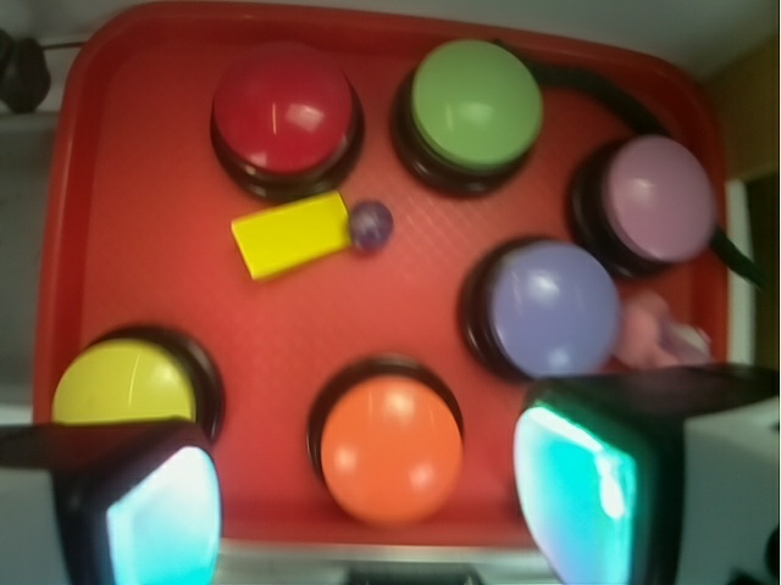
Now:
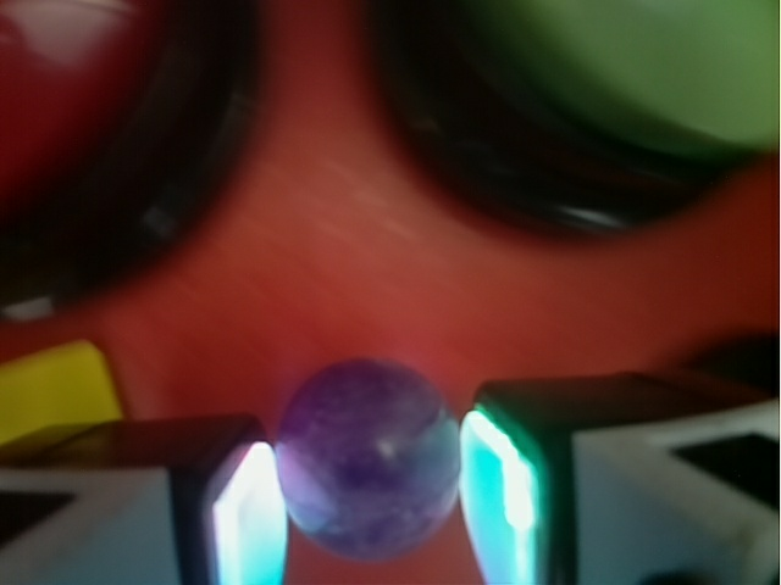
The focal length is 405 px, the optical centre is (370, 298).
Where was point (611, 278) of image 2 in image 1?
[477, 210]
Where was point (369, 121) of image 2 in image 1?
[390, 149]
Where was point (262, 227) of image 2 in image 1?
[353, 179]
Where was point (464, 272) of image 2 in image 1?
[419, 202]
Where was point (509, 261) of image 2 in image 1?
[436, 200]
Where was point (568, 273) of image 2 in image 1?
[459, 207]
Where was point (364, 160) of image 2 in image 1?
[387, 161]
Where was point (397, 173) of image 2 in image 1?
[398, 166]
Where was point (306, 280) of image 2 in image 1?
[365, 198]
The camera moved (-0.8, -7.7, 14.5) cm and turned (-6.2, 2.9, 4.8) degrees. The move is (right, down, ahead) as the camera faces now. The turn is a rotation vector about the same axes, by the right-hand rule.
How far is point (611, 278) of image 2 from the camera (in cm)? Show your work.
Same point in image 1: (477, 210)
Lens distortion: small
With the camera's turn undone = (477, 210) rotated by (6.2, -2.9, -4.8) degrees = (449, 156)
Disparity in x = 449 - 611 = -162 px
Pixels from centre = 449 - 370 = 79 px
Depth = (focal length × move right - pixels from centre × move ahead) / disparity = (405 × (-0.8) - 79 × 14.5) / (-162) = (-324 - 1145.5) / (-162) = -1469.5 / (-162) = 9.1 cm
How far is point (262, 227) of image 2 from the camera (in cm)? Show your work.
Same point in image 1: (353, 179)
Lens distortion: small
With the camera's turn undone = (353, 179) rotated by (6.2, -2.9, -4.8) degrees = (319, 132)
Disparity in y = 132 - 227 = -95 px
Pixels from centre = 132 - 298 = -166 px
Depth = (focal length × move down - pixels from centre × move ahead) / disparity = (405 × (-7.7) - (-166) × 14.5) / (-95) = (-3118.5 - (-2407)) / (-95) = -711.5 / (-95) = 7.5 cm
